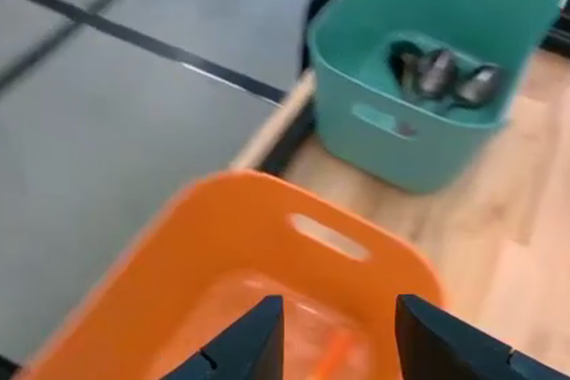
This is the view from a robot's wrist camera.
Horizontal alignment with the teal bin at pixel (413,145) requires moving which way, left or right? Right
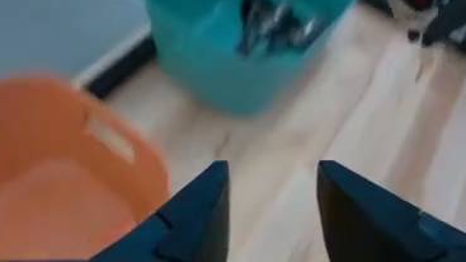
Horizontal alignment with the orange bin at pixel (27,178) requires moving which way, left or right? Left
